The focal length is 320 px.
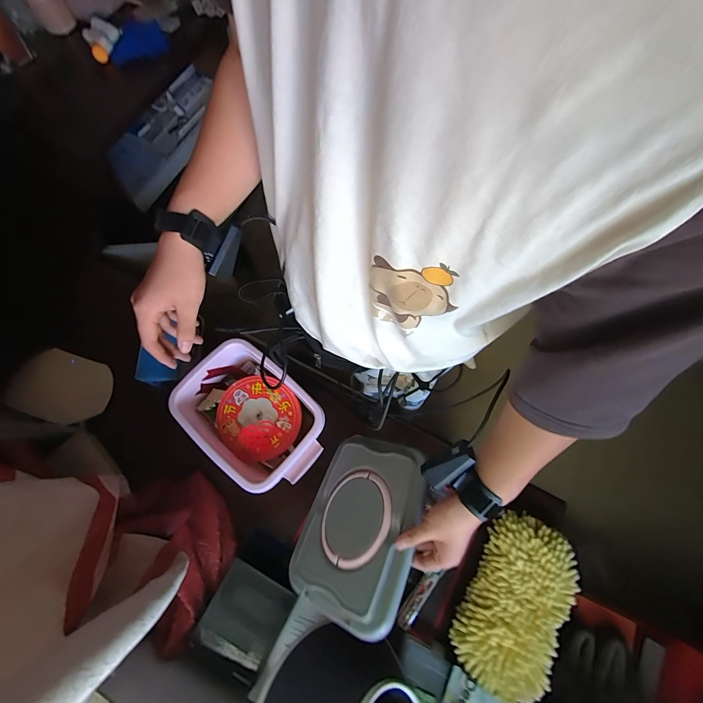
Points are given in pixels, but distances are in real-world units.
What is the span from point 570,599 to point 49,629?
746mm

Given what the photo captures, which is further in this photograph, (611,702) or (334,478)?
(611,702)

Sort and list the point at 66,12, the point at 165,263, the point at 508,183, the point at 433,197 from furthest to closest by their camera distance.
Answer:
the point at 66,12 → the point at 165,263 → the point at 433,197 → the point at 508,183

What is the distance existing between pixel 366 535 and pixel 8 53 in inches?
65.08

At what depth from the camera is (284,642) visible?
19.74 inches

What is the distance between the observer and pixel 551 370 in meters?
0.262

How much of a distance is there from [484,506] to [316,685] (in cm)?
33.1

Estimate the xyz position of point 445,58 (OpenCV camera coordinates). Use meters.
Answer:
(0.041, -0.128, 0.140)

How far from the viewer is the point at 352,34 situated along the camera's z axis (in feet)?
0.524

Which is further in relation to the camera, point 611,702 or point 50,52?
point 50,52

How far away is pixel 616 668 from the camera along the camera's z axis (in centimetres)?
73.5

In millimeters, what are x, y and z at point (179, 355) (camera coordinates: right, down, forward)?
(-220, 5, 409)

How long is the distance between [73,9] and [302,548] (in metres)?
1.683

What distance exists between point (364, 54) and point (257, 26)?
0.359ft

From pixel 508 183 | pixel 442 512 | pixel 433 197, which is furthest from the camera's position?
pixel 442 512

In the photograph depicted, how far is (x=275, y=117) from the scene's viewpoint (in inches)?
9.43

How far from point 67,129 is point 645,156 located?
1.558 metres

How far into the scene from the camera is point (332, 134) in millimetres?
205

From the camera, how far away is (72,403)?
0.660 metres

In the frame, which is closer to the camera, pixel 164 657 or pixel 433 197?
pixel 433 197

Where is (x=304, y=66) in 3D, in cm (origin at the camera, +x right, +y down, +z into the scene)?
(-2.8, -17.3, 19.3)

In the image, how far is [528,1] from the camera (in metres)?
0.114

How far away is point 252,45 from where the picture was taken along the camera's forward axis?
227 millimetres
